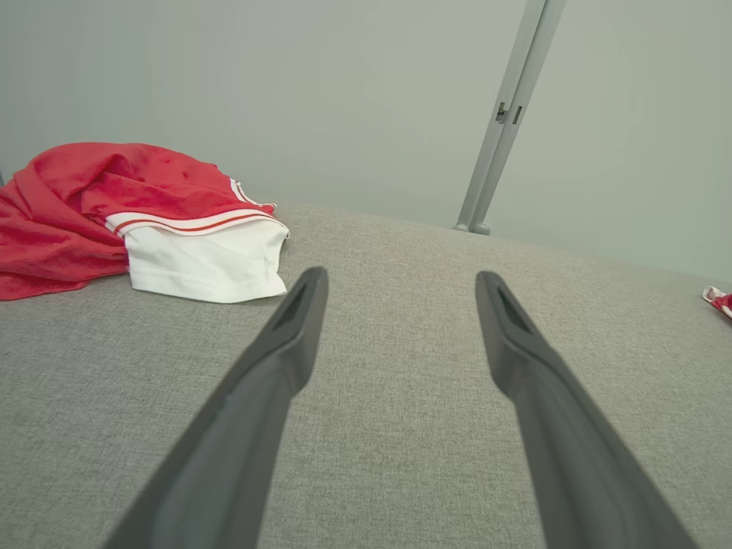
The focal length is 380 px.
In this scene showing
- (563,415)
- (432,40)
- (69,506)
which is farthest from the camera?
(432,40)

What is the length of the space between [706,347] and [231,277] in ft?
1.446

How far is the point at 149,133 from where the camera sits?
2.264 feet

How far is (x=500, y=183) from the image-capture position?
75.5 cm

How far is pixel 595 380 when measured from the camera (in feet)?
0.893

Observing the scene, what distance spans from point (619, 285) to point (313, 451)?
1.295 ft

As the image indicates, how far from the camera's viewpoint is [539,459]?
6.4cm

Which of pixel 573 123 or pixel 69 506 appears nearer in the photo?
pixel 69 506

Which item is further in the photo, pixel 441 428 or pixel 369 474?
pixel 441 428

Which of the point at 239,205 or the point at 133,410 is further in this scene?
the point at 239,205

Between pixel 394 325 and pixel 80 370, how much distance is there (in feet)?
0.648

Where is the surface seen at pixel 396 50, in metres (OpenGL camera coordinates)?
(0.051, 0.379, -0.611)

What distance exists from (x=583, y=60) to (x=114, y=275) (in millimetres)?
771

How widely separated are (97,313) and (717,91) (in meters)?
1.018

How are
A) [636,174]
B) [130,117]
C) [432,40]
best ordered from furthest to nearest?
1. [636,174]
2. [130,117]
3. [432,40]

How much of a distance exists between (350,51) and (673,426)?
65.3cm

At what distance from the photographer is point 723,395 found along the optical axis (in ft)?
0.930

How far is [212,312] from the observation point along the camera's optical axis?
270 mm

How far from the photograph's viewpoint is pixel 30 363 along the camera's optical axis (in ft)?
0.721

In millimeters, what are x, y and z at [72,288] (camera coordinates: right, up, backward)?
(-205, -10, -269)

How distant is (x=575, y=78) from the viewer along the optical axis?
640 millimetres

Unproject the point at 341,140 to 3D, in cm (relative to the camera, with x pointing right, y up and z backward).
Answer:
(-4.5, 25.3, -69.5)

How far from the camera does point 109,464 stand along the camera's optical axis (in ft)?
0.608
